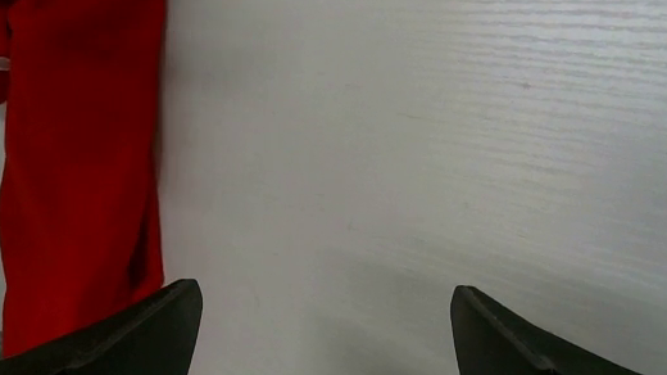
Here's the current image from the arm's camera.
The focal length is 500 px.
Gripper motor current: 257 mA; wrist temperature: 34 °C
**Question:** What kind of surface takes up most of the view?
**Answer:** It is a pale, whitish surface with fine grain-like lines.

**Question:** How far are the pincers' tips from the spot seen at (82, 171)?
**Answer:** 20.9 centimetres

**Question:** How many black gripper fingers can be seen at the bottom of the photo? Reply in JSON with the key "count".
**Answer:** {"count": 2}

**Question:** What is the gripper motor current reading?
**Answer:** 257 mA

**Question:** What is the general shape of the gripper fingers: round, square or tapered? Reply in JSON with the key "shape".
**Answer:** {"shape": "tapered"}

